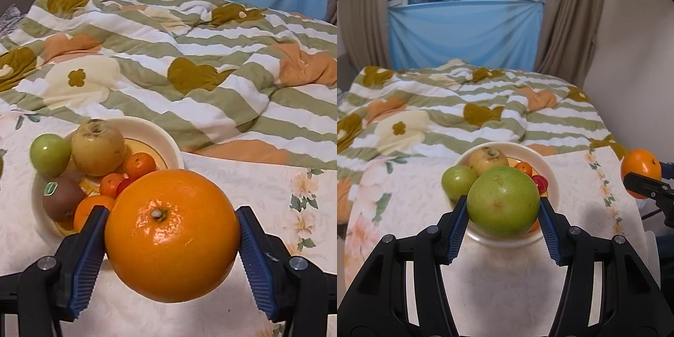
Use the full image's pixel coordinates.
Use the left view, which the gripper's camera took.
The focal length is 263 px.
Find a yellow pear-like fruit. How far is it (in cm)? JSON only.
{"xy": [97, 145], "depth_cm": 30.2}
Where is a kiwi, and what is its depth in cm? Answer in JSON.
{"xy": [62, 197], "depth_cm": 27.7}
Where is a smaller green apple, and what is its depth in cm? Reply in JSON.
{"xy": [49, 155], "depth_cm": 29.4}
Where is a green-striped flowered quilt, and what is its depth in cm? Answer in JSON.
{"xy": [213, 67], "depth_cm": 76.7}
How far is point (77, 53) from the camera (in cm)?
88.4
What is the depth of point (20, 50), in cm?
92.3
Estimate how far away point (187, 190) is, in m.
0.100
